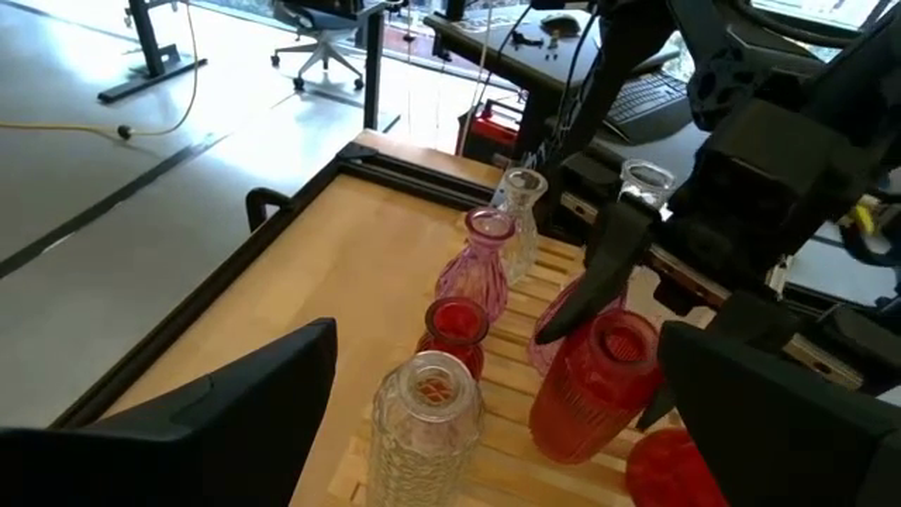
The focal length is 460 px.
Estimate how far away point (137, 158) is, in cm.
210.0
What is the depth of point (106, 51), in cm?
275.7
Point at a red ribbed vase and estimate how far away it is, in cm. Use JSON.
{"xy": [591, 380], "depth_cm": 22.6}
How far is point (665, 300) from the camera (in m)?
0.271
